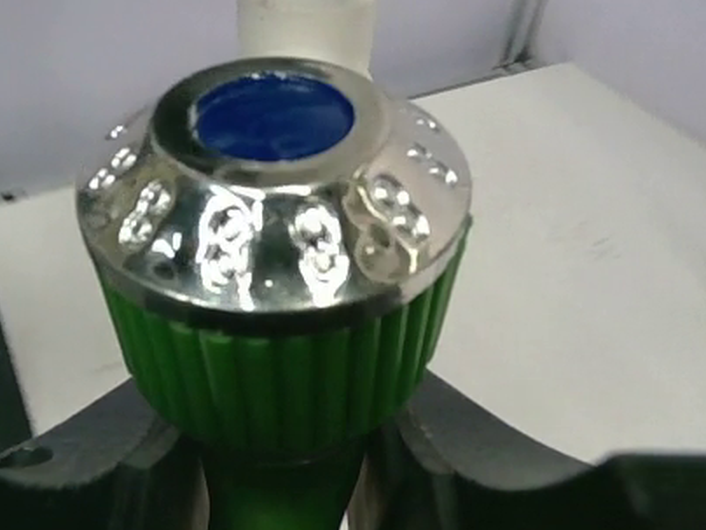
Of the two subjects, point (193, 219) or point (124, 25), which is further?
point (124, 25)

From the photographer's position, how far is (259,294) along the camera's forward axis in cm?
6.5

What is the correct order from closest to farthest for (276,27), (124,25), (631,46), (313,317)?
(313,317) < (276,27) < (124,25) < (631,46)

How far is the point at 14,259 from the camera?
0.517m

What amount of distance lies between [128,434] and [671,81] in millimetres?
792

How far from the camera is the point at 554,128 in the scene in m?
0.739

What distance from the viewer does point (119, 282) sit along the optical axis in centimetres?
6.9

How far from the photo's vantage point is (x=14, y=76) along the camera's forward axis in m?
0.563

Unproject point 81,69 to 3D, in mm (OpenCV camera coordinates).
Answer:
(-244, -176, 589)

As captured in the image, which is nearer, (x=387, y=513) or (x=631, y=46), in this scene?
(x=387, y=513)

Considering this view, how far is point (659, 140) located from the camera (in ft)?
2.425

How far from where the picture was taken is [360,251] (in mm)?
70

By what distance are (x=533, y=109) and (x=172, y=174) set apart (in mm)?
746

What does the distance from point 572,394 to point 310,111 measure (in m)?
0.443

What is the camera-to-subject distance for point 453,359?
0.497 metres

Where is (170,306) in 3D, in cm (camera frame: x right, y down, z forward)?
(-1.8, 0.4, 6.6)

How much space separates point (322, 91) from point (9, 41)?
1.844ft

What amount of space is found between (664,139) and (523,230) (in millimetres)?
245

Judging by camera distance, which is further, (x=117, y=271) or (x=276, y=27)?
(x=276, y=27)

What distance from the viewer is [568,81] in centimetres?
82.2

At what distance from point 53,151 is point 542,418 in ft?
1.600

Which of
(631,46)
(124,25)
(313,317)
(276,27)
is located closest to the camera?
(313,317)

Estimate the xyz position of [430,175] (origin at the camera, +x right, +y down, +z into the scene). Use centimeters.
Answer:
(0.9, -1.0, 8.0)
